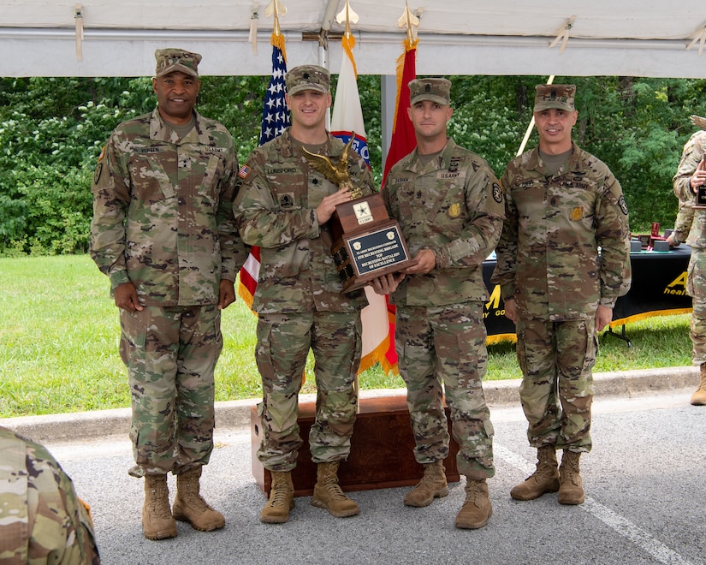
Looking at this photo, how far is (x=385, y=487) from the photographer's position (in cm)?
401

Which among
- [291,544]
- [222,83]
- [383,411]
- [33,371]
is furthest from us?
[222,83]

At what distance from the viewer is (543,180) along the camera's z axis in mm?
3748

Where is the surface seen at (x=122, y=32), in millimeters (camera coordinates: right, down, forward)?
(-1241, -1344, 4191)

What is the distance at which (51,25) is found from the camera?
405 centimetres

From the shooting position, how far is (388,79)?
15.6ft

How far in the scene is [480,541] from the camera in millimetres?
3348

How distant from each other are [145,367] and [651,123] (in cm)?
1541

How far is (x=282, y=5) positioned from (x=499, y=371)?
11.3ft

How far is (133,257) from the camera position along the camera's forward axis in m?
3.40

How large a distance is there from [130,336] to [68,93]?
15.8 m

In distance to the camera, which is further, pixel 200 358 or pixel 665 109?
pixel 665 109

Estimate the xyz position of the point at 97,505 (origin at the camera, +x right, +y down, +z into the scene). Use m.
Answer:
(-1.25, 1.09, 3.79)

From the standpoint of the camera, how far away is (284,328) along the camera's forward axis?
3555 mm

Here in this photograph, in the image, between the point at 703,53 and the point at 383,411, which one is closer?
the point at 383,411

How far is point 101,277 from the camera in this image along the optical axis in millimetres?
11688

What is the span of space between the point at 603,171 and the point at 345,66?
5.00 ft

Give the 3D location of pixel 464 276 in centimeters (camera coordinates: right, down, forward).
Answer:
(52, -3, 362)

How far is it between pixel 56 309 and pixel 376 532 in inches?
261

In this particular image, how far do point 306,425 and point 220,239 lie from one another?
1.01m

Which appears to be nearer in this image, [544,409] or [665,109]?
[544,409]

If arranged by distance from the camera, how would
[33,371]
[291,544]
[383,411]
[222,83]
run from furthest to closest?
[222,83] > [33,371] > [383,411] > [291,544]

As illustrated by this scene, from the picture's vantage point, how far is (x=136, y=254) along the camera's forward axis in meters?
3.40
